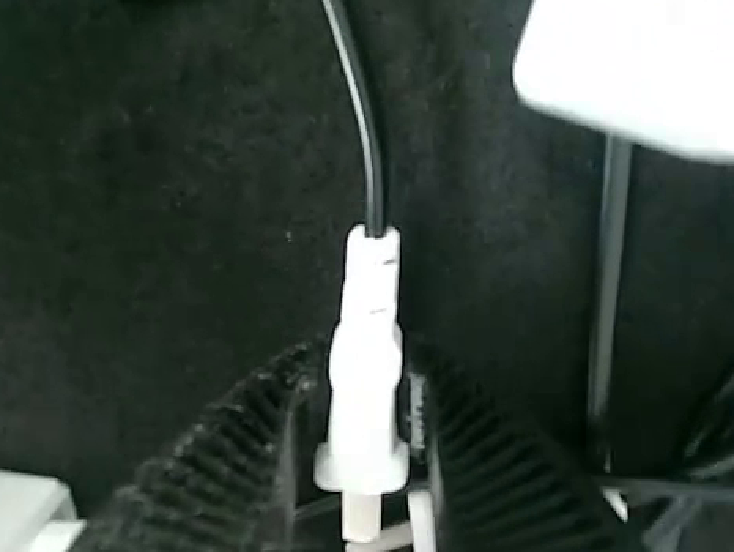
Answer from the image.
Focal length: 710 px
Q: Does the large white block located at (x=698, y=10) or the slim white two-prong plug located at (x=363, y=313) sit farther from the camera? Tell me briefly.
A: The slim white two-prong plug, by depth.
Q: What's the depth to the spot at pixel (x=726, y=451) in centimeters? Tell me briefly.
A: It's roughly 13 centimeters from the lens.
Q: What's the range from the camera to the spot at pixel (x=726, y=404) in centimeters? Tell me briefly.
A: Somewhere near 12 centimeters.
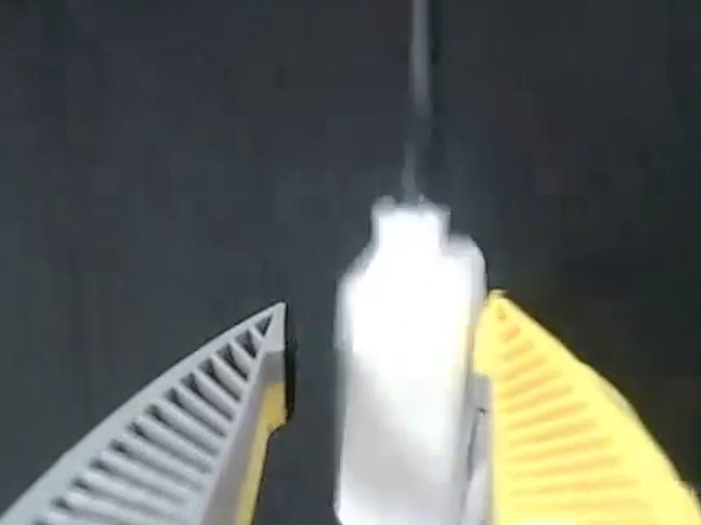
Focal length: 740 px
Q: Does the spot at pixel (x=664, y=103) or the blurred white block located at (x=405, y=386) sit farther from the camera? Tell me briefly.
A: The spot at pixel (x=664, y=103), by depth.
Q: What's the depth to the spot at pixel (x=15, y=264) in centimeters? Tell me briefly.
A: It's roughly 19 centimeters from the lens.
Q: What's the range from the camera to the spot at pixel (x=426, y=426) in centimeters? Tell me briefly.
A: Somewhere near 11 centimeters.
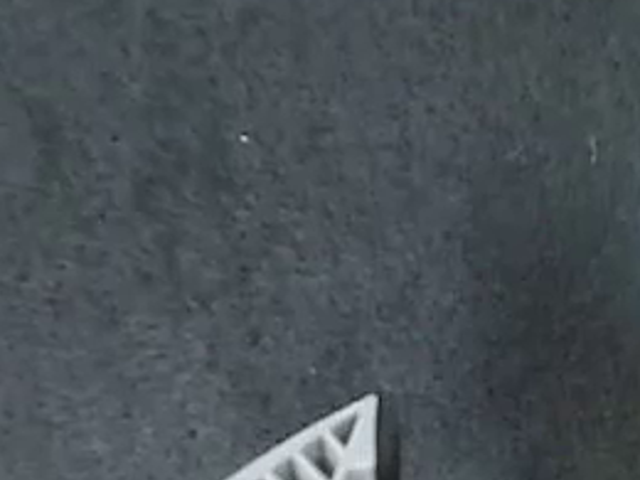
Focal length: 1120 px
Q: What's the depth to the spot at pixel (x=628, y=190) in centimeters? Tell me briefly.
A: It's roughly 14 centimeters from the lens.
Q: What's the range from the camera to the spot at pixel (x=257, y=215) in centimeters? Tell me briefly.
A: Somewhere near 15 centimeters.
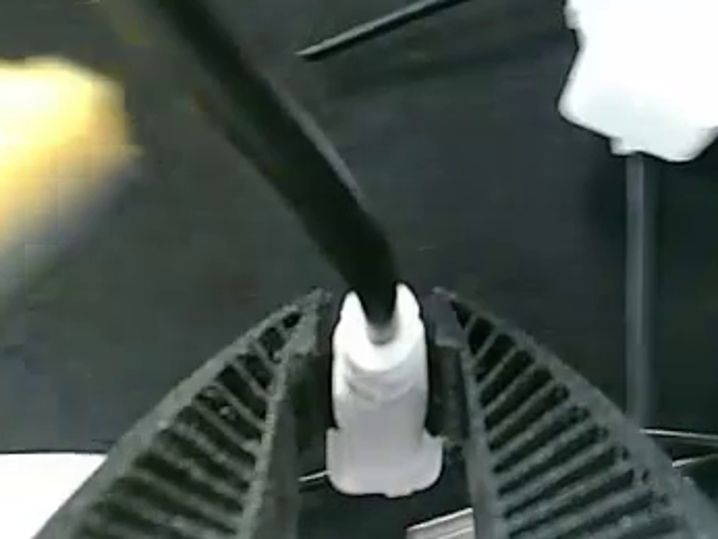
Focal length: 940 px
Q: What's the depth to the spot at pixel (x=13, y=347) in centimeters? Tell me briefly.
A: It's roughly 23 centimeters from the lens.
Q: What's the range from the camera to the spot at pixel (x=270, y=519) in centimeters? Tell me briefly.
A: Somewhere near 10 centimeters.
